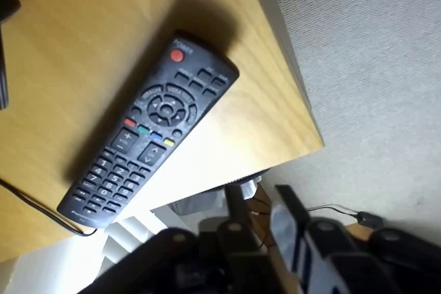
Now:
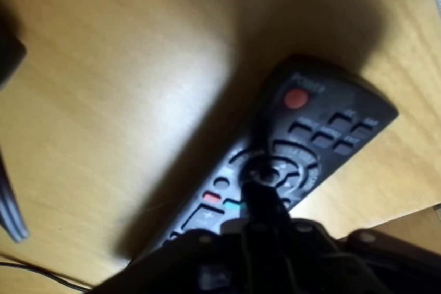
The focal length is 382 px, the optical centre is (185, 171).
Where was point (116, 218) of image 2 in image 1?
[68, 143]
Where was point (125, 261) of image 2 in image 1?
[70, 184]
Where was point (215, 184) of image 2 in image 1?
[131, 111]
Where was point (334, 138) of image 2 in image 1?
[203, 86]
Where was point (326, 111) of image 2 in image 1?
[195, 66]
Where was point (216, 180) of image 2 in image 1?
[132, 108]
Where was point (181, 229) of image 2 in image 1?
[110, 146]
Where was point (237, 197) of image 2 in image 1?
[147, 124]
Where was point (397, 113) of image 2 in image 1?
[238, 74]
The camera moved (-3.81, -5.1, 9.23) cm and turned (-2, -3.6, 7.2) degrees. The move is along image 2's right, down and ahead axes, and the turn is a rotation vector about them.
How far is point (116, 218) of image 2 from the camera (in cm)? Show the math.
Match in image 1: (68, 143)
Lens distortion: small
Corrected for the turn = (68, 143) rotated by (2, 3.6, -7.2) degrees = (90, 143)
Disparity in y = 143 − 218 = -75 px
Pixels from centre = 143 − 171 = -28 px
Depth = (focal length × move down − pixels from centre × move ahead) / disparity = (382 × (-5.1) − (-28) × 9.23) / (-75) = (-1948.2 − (-258.44)) / (-75) = -1689.76 / (-75) = 22.5 cm
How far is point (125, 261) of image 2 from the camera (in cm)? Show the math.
Match in image 1: (70, 184)
Lens distortion: small
Corrected for the turn = (70, 184) rotated by (2, 3.6, -7.2) degrees = (97, 183)
Disparity in y = 183 − 261 = -78 px
Pixels from centre = 183 − 171 = 12 px
Depth = (focal length × move down − pixels from centre × move ahead) / disparity = (382 × (-5.1) − 12 × 9.23) / (-78) = (-1948.2 − 110.76) / (-78) = -2058.96 / (-78) = 26.4 cm
